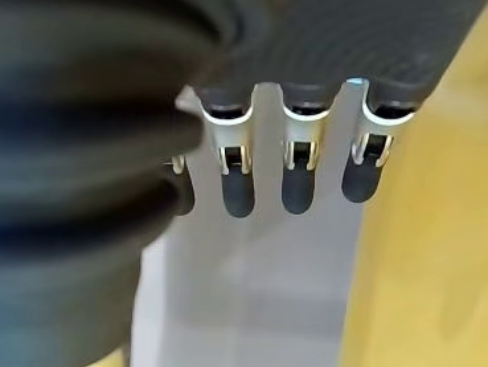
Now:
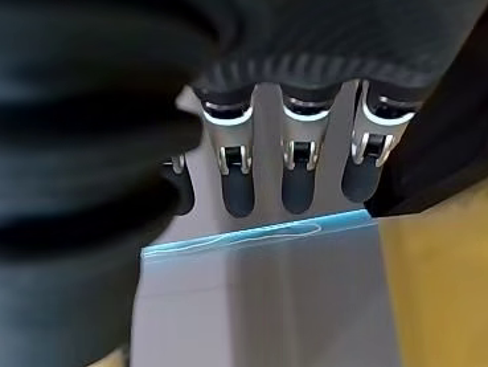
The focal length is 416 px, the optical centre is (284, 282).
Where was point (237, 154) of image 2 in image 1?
on the gripper
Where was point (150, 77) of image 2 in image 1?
on the gripper
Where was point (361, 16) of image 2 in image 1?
on the gripper
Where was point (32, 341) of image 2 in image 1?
on the gripper
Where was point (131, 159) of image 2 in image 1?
on the gripper
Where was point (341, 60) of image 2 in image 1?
on the gripper
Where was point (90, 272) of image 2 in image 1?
on the gripper
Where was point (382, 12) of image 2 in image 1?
on the gripper
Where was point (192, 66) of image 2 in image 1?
on the gripper
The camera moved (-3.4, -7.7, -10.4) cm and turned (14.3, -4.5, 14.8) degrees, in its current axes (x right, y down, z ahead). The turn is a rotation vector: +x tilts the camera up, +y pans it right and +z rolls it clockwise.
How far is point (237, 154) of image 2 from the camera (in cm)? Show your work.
In image 1: it moves with the camera, so can't triangulate
Depth ≈ 16.4 cm
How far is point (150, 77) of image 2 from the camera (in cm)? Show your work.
In image 1: it moves with the camera, so can't triangulate
Depth ≈ 5.7 cm
